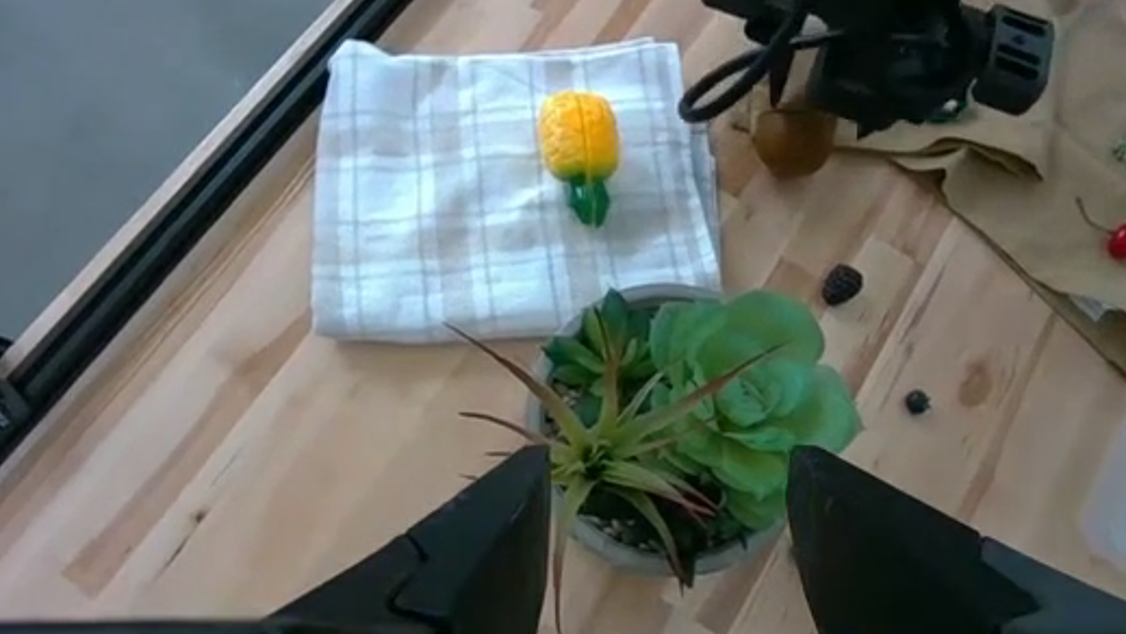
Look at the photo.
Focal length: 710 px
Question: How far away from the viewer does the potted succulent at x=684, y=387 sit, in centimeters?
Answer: ~28.4 cm

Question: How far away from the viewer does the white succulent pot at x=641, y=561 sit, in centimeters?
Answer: ~29.8 cm

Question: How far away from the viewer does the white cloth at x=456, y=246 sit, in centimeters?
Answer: ~43.4 cm

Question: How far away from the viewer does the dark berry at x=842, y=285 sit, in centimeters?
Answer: ~45.2 cm

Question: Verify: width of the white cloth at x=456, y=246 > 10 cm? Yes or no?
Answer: yes

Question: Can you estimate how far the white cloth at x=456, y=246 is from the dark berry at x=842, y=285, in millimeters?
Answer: ~246 mm

